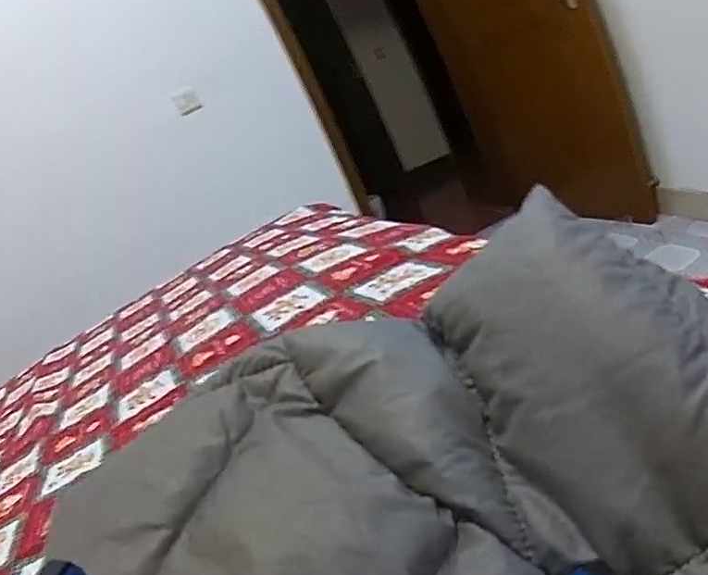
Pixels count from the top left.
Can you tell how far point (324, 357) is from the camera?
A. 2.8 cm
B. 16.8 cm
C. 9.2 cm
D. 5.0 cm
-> B. 16.8 cm
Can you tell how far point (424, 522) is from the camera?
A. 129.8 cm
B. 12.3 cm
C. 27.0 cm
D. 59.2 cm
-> B. 12.3 cm
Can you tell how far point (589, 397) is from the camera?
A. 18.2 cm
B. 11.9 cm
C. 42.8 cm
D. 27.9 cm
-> B. 11.9 cm
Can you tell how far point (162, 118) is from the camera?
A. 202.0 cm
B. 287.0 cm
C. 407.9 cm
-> A. 202.0 cm
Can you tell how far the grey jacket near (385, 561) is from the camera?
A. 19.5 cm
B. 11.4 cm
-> B. 11.4 cm
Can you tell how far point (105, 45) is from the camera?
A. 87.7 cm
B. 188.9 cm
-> B. 188.9 cm
